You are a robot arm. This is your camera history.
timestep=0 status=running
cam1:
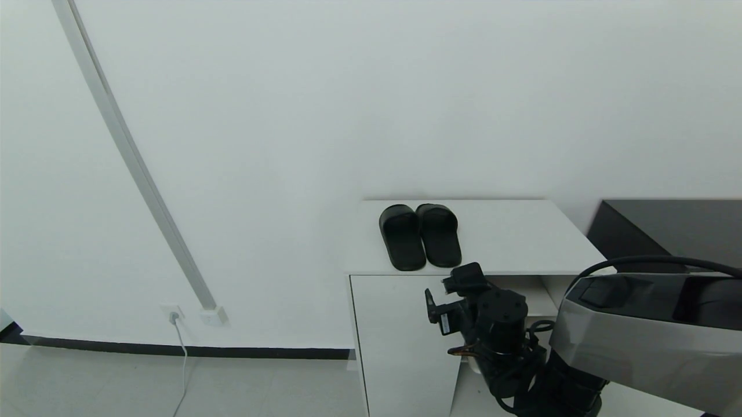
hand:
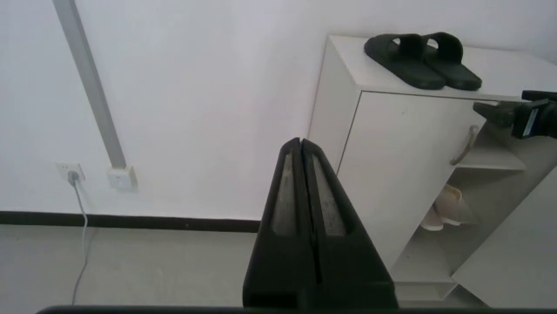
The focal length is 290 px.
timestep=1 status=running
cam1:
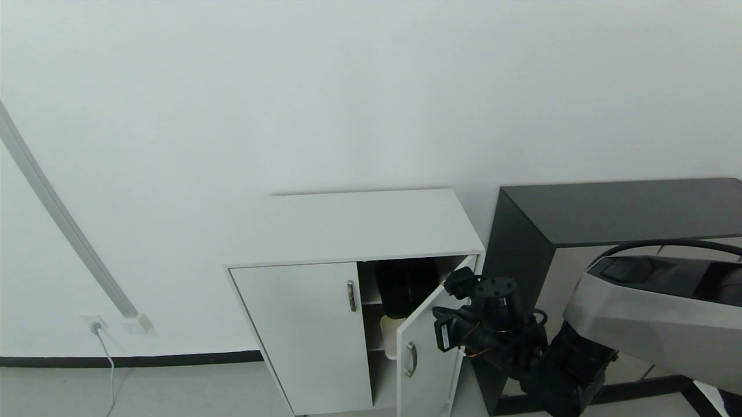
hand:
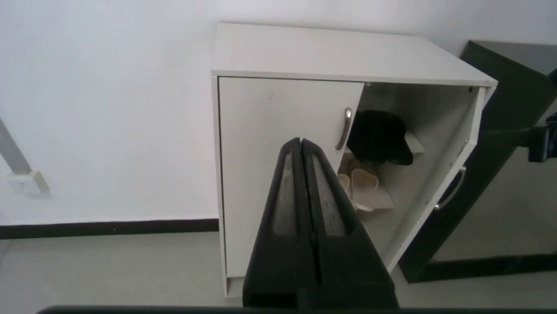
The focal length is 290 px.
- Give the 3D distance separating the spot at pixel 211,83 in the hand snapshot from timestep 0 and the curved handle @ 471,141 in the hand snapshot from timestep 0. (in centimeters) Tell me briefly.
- 44.6 centimeters or so.
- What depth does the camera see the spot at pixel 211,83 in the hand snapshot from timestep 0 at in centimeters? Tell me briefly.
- Its depth is about 55.7 centimeters.
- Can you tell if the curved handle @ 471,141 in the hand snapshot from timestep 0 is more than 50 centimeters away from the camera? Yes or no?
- no
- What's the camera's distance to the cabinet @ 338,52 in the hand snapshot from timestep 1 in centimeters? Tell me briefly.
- It's 41.4 centimeters away.
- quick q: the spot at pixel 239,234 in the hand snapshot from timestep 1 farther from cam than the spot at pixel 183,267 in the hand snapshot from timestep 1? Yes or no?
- no
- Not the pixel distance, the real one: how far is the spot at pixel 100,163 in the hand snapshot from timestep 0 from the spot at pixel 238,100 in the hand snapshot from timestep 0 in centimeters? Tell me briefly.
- ~36.8 centimeters
